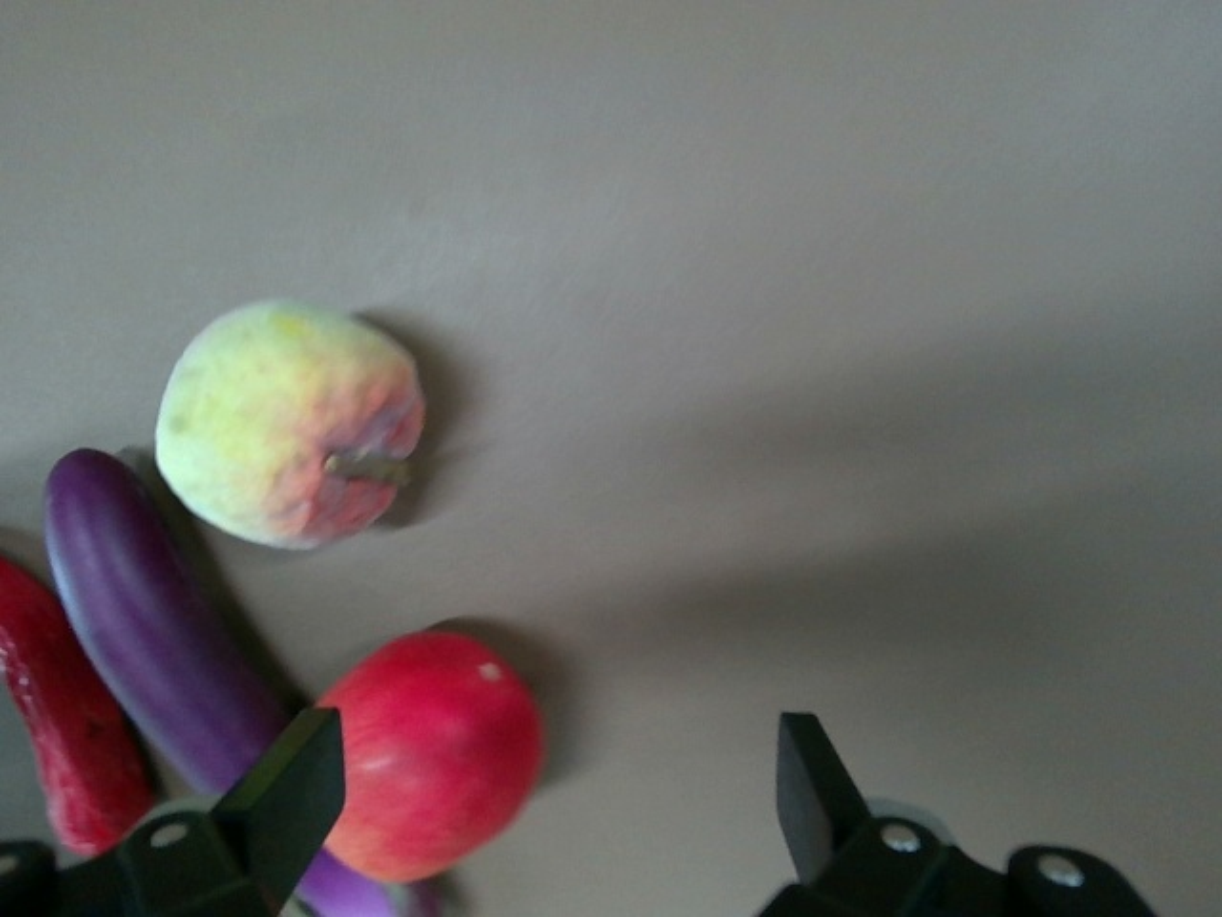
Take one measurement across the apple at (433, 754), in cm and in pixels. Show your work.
Actual size ≈ 7.5 cm
Opposite edges: (427, 631), (439, 871)
Size in pixels = √((439 − 427)² + (871 − 631)²) = 240 px
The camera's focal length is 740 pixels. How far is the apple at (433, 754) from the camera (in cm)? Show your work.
Depth = focal length × actual size / size in pixels = 740 × 7.5 / 240 = 23.1 cm
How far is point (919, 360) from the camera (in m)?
0.250
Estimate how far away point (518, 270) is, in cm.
26.0
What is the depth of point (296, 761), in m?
0.128
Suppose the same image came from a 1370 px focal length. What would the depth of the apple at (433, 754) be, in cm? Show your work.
Depth = focal length × actual size / size in pixels = 1370 × 7.5 / 240 = 42.8 cm
